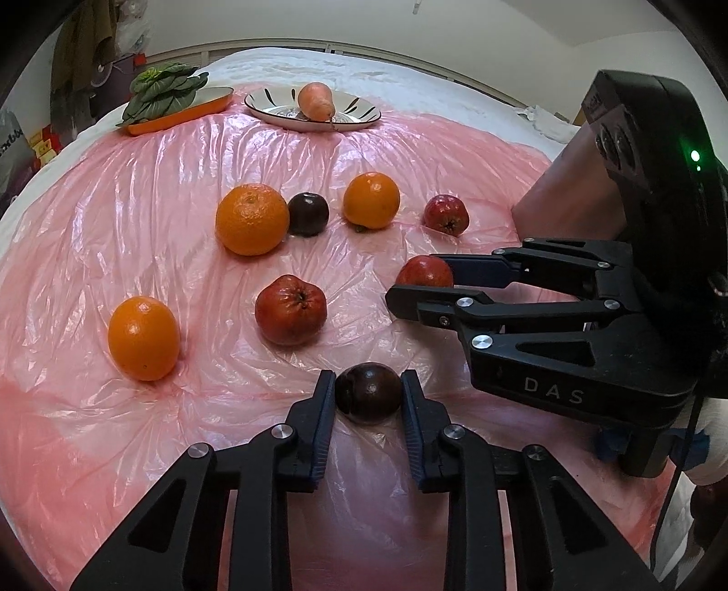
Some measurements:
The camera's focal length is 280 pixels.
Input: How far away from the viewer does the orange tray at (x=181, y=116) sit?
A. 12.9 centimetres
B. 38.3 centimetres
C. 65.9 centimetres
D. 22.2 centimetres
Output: D.
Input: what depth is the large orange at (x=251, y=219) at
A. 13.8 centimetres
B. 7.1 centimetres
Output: A.
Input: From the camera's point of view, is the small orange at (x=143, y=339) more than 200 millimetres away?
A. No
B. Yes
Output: A.
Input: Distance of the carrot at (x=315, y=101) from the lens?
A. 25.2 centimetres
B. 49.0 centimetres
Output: A.
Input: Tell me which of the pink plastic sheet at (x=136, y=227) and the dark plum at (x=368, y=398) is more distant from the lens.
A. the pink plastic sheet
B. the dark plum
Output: A.
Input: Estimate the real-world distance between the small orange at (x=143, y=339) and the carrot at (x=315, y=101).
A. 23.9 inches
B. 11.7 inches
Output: B.
